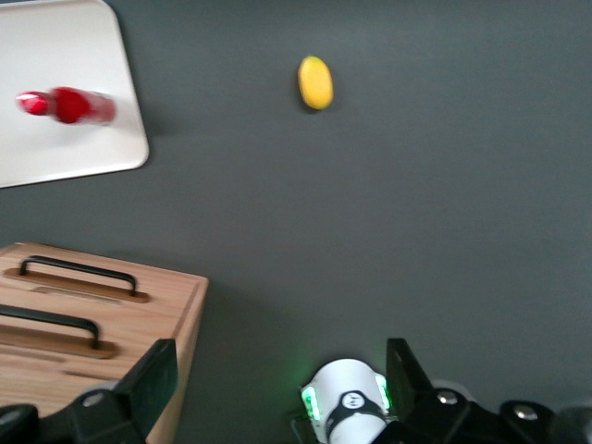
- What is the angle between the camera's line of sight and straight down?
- 16°
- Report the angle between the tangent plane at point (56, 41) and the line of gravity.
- 90°
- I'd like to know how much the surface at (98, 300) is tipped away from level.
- 87°
